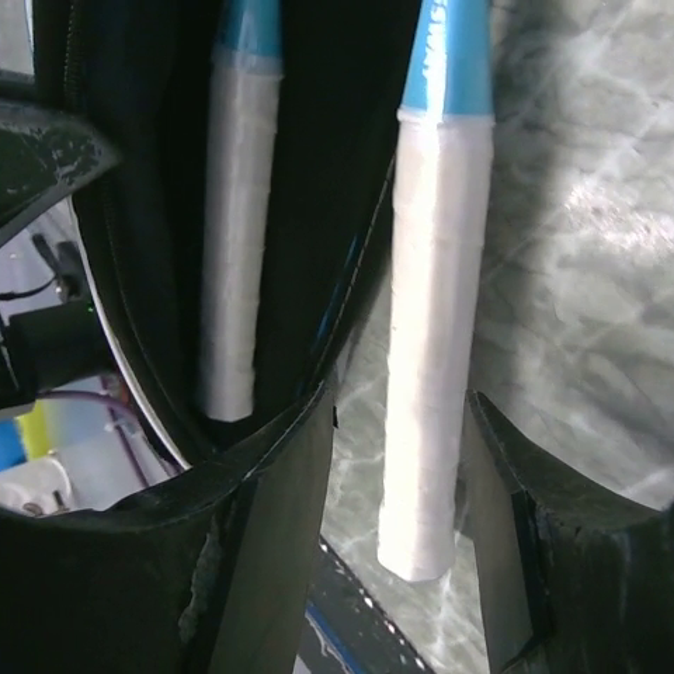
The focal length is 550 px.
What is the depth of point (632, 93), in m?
0.133
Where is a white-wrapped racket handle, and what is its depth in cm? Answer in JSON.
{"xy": [441, 188], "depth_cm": 14.1}
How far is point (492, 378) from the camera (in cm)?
18.8
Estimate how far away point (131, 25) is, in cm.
13.9
